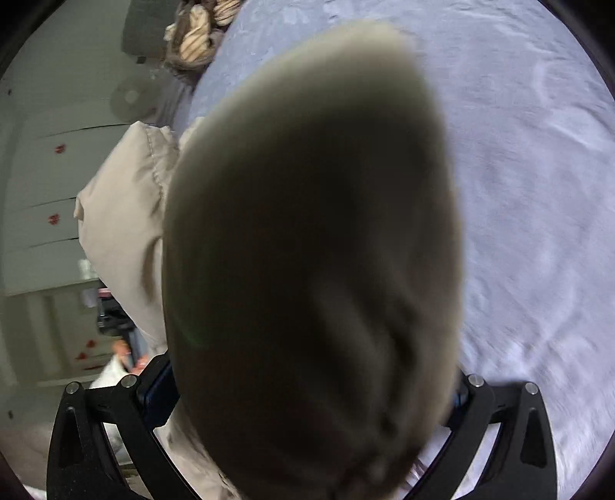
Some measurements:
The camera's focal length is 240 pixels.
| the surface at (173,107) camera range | 25.0 in |
